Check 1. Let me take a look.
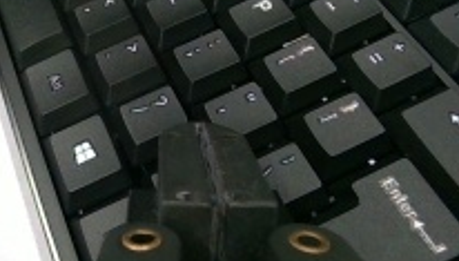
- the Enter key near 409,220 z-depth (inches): 4.2
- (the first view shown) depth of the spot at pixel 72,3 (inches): 5.5
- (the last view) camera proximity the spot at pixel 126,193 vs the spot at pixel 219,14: spot at pixel 126,193
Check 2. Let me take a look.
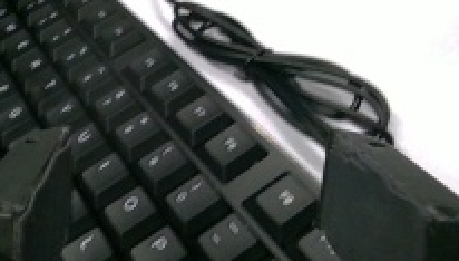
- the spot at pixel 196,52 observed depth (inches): 9.2
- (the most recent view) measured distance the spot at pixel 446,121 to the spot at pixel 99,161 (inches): 5.2
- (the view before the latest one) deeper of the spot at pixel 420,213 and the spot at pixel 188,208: spot at pixel 420,213
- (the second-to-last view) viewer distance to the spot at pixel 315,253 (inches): 2.6
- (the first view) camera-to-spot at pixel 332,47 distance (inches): 5.1
